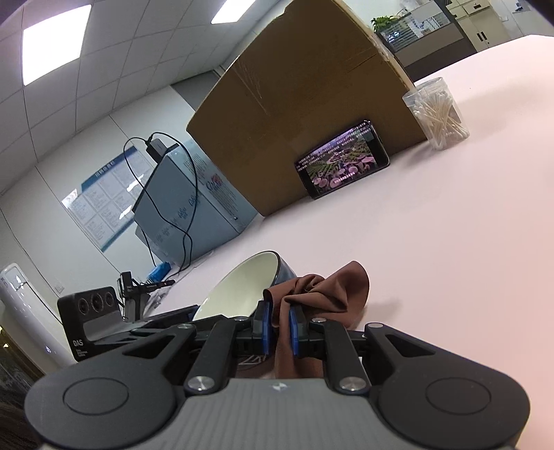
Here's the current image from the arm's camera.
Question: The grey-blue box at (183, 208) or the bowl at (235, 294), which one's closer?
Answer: bowl

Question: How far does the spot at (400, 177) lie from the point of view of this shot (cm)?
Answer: 30.2

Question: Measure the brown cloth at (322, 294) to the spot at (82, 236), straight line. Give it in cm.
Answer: 309.5

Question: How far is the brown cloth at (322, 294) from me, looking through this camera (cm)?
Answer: 14.0

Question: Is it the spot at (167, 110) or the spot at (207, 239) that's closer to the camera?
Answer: spot at (207, 239)

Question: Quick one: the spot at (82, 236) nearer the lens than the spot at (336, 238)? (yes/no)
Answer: No

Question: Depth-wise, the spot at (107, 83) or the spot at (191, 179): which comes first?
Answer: spot at (191, 179)

